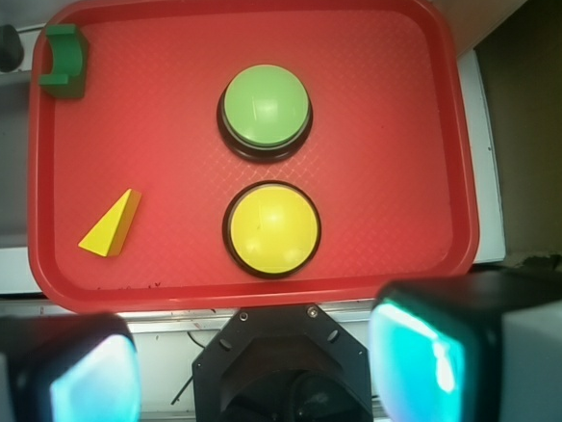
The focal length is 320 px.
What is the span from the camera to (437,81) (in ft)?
1.059

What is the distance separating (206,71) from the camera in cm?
29.8

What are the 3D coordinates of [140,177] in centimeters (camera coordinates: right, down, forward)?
(-12.8, -3.1, 28.2)

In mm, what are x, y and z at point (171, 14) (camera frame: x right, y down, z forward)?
(-106, -193, 298)

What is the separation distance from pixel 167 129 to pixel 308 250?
0.556 ft

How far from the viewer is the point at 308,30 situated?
0.314 meters

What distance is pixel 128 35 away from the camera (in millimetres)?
293

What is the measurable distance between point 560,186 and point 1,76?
0.534 metres

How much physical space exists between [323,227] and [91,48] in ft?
0.928

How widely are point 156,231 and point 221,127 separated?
0.363ft

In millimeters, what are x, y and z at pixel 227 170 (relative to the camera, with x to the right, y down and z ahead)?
(-49, -38, 292)

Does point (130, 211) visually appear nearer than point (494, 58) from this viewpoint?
Yes

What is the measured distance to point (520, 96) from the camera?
30.0 cm

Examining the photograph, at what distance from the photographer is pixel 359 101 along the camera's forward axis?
31.3 centimetres

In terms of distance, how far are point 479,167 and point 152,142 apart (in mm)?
328

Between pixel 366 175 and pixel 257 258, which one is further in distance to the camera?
pixel 366 175

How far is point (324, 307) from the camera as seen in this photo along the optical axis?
29.0cm

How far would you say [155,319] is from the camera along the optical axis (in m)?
0.273

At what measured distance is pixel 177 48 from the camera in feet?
0.974

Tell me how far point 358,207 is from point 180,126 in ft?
0.599
